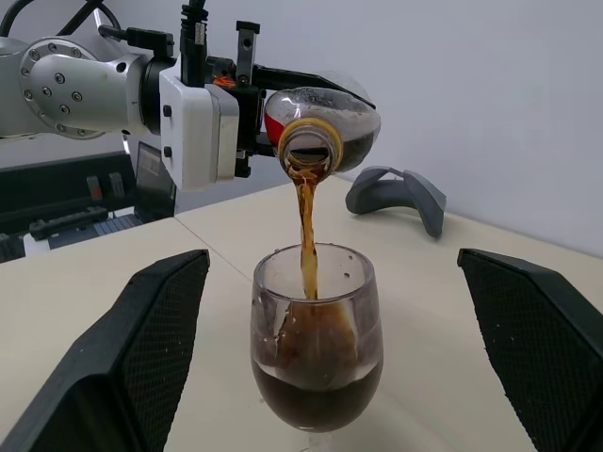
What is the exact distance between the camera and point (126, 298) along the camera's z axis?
6.9cm

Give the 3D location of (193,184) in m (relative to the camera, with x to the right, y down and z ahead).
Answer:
(-0.050, -0.021, 0.187)

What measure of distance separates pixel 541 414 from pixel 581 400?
0.037 feet

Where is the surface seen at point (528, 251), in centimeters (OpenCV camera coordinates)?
(33.2, 3.7, 51.8)

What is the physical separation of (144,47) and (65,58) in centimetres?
4.5

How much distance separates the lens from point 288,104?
6.66 inches

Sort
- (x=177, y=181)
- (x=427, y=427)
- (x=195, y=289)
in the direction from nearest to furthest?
(x=195, y=289), (x=177, y=181), (x=427, y=427)

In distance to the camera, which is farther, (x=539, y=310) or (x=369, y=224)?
(x=369, y=224)

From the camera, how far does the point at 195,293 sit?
0.091 m

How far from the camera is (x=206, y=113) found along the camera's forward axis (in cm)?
17.4

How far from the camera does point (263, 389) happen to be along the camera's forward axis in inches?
8.30

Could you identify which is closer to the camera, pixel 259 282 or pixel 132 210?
pixel 259 282

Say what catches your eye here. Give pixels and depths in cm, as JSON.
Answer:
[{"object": "drink", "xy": [317, 385], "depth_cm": 19.1}]

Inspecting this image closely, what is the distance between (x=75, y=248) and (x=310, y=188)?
553 mm

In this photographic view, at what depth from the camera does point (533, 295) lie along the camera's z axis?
7.1cm

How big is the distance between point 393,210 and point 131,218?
633mm

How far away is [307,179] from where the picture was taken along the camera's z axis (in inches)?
6.76

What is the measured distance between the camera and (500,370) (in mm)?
82
